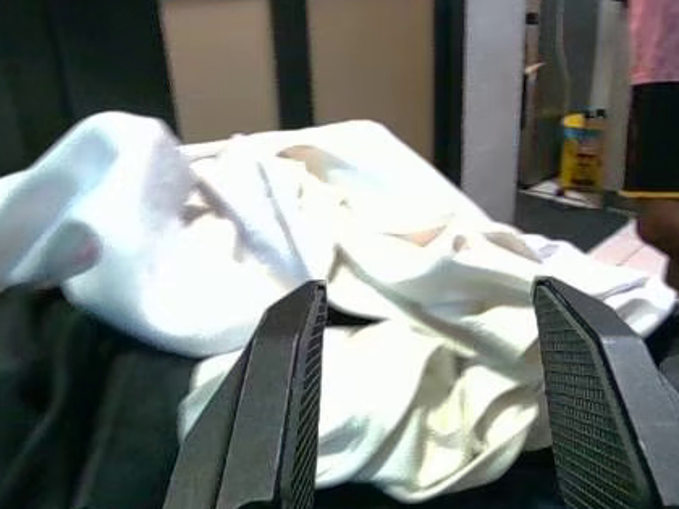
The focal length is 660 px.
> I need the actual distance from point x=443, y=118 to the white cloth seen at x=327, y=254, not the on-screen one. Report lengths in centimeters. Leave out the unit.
89.5
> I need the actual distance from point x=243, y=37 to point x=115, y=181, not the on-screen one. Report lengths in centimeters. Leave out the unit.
68.7
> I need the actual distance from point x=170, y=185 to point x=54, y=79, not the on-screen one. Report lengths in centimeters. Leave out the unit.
28.4
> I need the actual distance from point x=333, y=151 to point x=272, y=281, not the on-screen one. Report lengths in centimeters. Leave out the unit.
9.1
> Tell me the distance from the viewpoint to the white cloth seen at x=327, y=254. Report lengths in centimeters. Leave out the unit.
22.5
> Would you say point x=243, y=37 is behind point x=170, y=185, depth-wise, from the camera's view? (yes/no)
Yes.
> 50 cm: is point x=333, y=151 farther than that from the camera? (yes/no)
No.
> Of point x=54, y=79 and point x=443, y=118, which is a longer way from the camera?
point x=443, y=118
